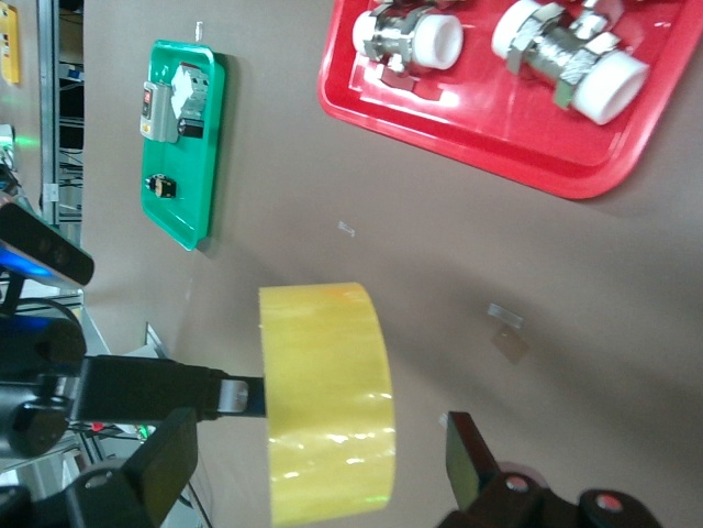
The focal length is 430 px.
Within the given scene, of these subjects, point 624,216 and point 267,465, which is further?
point 267,465

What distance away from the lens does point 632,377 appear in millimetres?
306

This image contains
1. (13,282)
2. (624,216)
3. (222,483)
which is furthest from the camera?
(222,483)

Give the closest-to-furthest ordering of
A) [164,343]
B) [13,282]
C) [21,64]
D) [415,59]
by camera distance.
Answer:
1. [13,282]
2. [415,59]
3. [164,343]
4. [21,64]

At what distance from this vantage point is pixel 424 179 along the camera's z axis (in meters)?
0.420

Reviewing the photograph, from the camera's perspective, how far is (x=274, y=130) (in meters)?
0.590

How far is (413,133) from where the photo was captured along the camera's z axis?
39.5cm

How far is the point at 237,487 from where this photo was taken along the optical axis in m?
0.753

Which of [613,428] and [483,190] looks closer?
[613,428]

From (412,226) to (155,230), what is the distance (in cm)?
70.0

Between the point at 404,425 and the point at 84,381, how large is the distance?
0.315 m

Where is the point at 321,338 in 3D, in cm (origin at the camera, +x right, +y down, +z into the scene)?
(-1.7, 3.8, 22.5)

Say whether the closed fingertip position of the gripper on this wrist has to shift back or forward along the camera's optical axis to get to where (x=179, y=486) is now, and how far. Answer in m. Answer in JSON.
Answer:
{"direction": "back", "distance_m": 0.028}

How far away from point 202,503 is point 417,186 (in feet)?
2.670

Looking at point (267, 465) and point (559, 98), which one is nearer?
point (559, 98)

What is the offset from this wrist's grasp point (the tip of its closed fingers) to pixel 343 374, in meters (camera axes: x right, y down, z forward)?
(0.005, -0.005, 0.052)

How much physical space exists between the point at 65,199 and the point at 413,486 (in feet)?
6.723

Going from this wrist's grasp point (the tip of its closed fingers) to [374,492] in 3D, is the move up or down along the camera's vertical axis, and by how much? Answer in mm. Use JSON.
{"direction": "down", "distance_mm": 54}

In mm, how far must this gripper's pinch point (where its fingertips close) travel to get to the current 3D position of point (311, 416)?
45

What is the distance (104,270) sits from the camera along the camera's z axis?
1231 mm

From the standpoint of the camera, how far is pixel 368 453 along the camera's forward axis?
20.8cm

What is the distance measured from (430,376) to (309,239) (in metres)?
0.234

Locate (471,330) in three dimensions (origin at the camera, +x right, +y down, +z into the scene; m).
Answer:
(0.109, 0.060, 0.395)

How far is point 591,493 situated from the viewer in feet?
0.328

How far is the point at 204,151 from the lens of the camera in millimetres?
680

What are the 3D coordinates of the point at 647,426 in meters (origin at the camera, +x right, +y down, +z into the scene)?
(0.210, 0.115, 0.301)

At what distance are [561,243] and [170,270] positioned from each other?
77.8 centimetres
